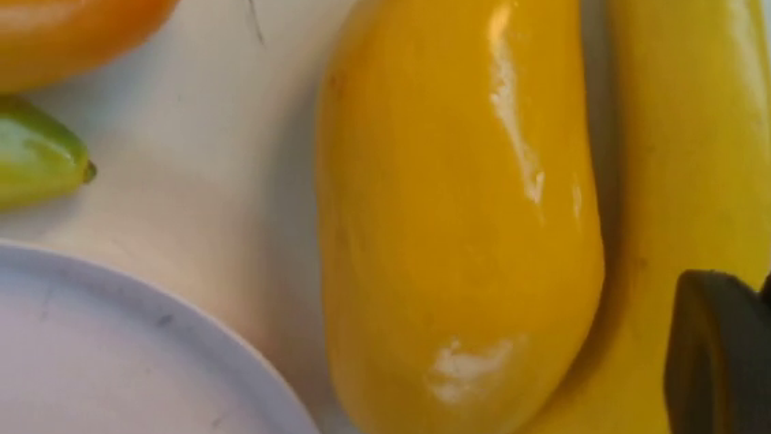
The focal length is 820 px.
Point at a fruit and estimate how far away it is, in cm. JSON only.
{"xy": [459, 234], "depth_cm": 15.9}
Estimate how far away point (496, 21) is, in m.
0.161
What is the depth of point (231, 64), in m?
0.210
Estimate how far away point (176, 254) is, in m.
0.217
